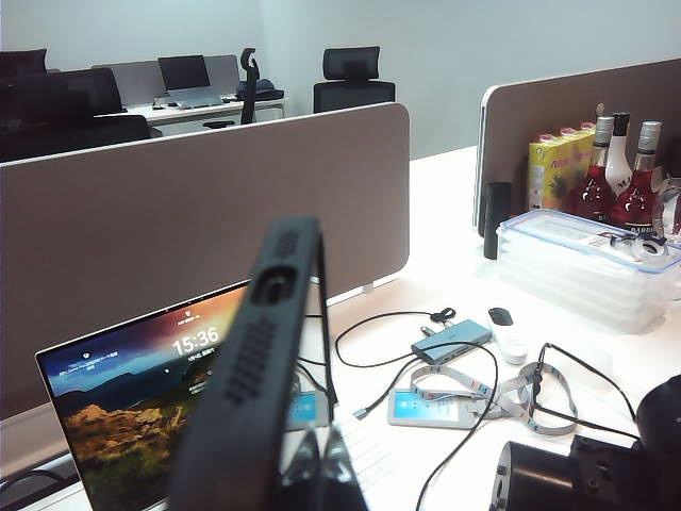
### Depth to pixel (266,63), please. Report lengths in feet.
15.9

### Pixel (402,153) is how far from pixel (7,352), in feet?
2.2

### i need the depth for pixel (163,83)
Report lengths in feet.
13.4

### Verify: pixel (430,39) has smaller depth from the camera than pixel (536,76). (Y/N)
N

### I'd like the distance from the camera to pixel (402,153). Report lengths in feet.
2.9

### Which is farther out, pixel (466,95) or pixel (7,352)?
pixel (466,95)

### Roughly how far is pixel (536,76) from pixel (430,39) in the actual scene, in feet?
2.6

